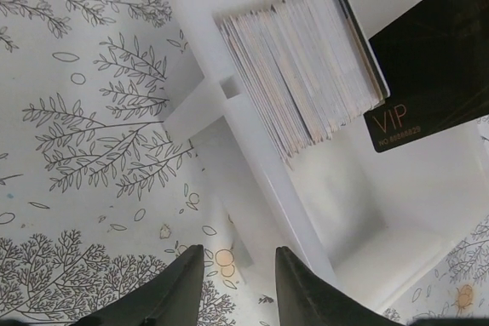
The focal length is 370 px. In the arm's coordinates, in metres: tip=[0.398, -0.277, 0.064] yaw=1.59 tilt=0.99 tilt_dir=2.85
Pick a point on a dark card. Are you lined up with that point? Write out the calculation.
Dark card: at (460, 74)
Going straight down, the gripper lands at: (197, 245)
Error right in the image ≈ 0.072 m
Error up in the image ≈ 0.071 m
Image right, in the arm's axes = (cos(yaw), sin(yaw)) = (cos(1.59), sin(1.59)) = (-0.019, 1.000)
Image up, in the arm's axes = (-sin(yaw), cos(yaw)) = (-1.000, -0.019)
Move = error right × image right + error up × image up = 0.072 × (-0.019, 1.000) + 0.071 × (-1.000, -0.019) = (-0.072, 0.071) m
Goal = tip + move = (0.398, -0.277) + (-0.072, 0.071) = (0.326, -0.206) m
Distance to move = √((-0.072)² + 0.071²) = 0.101 m
Lined up (within 0.02 m)? 0.101 ≥ 0.02, so no
